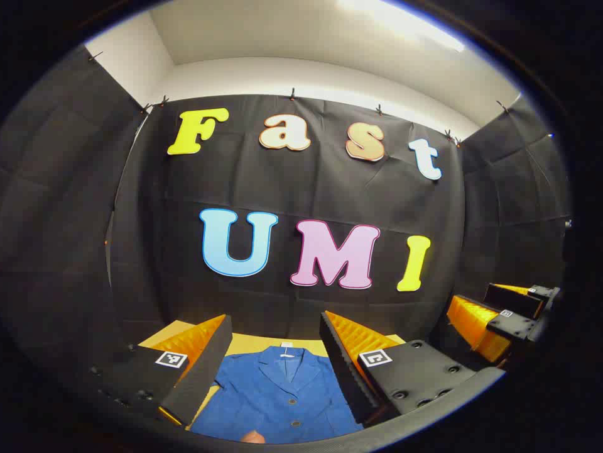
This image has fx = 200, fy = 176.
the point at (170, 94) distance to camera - 876 mm
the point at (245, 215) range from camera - 813 mm
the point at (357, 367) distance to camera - 67 mm
